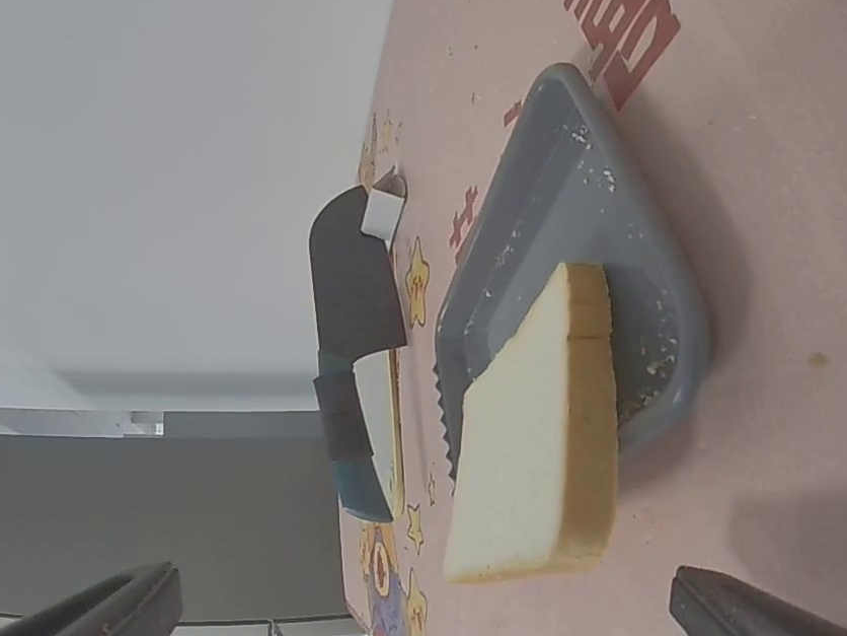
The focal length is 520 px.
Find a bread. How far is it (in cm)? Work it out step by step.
Pixel: (541, 414)
Edges: (525, 575), (562, 265)
Span in the image = sqrt((562 - 525)^2 + (575 - 265)^2) = 312 px
True span: about 7.7 cm
Depth = focal length * true span / span in the image = 520 * 7.7 / 312 = 12.8 cm
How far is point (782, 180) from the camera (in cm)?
7.8
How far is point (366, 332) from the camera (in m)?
0.38
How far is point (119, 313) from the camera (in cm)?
100.1
